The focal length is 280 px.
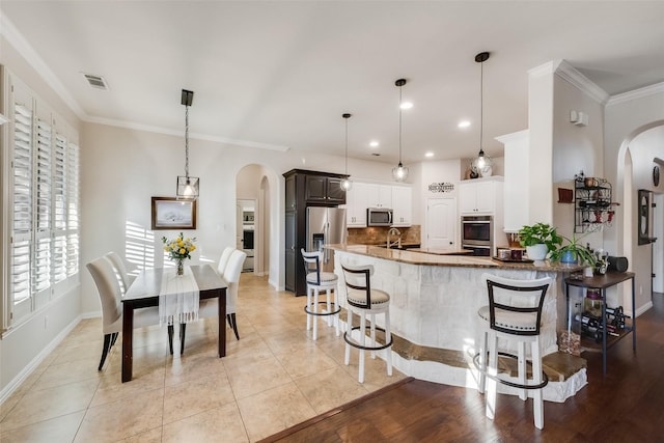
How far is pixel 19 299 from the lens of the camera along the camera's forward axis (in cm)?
240

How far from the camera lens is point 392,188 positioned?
6.62m

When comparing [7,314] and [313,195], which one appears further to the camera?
[313,195]

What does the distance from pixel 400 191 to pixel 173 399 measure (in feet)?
19.2

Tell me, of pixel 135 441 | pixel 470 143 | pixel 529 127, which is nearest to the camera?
pixel 135 441

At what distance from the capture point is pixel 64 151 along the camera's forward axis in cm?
337

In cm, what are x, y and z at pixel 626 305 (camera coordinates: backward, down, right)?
(-397, 120, 420)

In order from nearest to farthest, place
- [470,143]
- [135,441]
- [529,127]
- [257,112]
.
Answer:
[135,441] → [529,127] → [257,112] → [470,143]

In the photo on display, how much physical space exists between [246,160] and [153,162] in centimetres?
149

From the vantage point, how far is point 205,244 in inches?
189

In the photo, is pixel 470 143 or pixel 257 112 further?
pixel 470 143

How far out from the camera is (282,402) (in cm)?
216

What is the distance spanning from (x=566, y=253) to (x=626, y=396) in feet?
3.81

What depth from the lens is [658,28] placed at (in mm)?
2133

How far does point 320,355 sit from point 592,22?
363 cm

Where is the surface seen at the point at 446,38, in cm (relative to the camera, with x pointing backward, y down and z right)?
(-223, -146, 92)

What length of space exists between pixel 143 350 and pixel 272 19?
3.45 metres

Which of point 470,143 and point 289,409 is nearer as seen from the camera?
point 289,409

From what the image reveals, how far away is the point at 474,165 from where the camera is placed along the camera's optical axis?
3.21 meters

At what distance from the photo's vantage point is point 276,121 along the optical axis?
4.15 m

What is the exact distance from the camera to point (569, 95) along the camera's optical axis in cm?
282

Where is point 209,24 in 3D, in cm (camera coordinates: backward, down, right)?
(-210, -149, -93)

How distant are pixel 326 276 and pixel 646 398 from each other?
9.46ft
